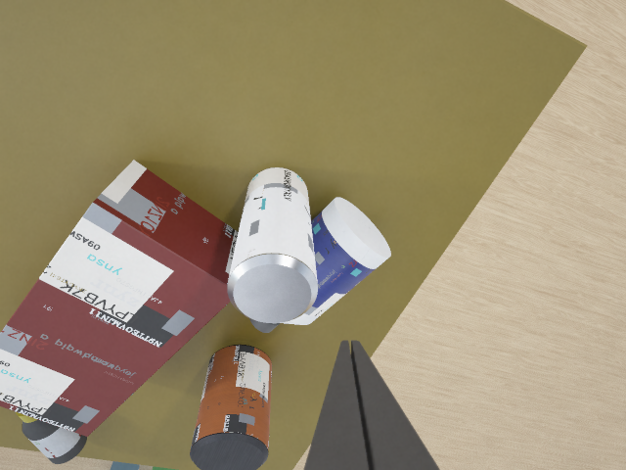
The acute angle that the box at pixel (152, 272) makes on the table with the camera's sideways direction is 47 degrees.
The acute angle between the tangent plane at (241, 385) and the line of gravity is 0 degrees.
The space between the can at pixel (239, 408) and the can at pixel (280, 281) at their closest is 16.6 centimeters.
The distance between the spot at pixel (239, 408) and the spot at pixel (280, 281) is 21.0 centimeters.
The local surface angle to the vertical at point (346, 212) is 0 degrees.
